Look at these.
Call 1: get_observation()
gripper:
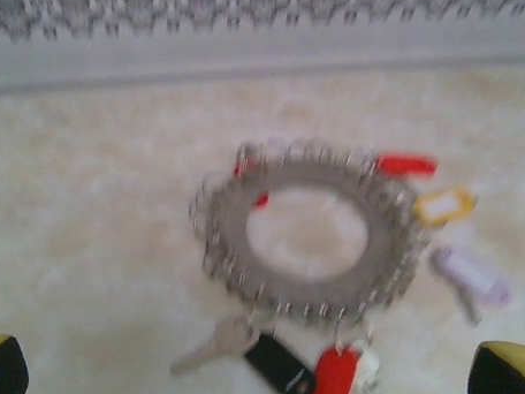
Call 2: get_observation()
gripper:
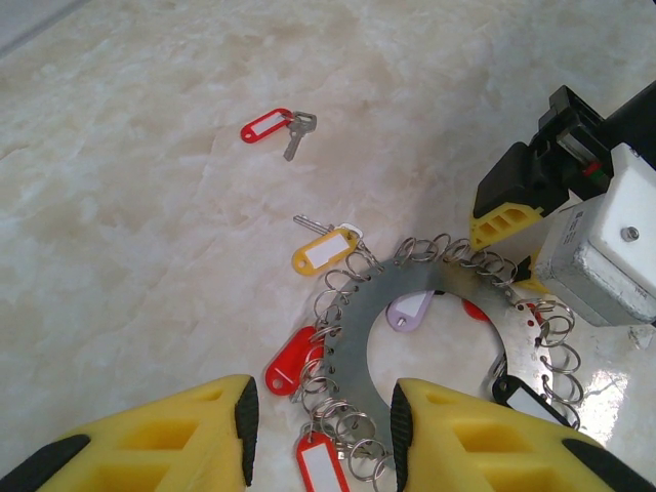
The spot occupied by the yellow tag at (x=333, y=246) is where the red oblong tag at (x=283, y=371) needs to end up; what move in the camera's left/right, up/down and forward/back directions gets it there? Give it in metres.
0.032 meters right, then 0.078 meters up, then 0.041 meters forward.
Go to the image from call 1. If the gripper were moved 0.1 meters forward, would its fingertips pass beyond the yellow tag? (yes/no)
No.
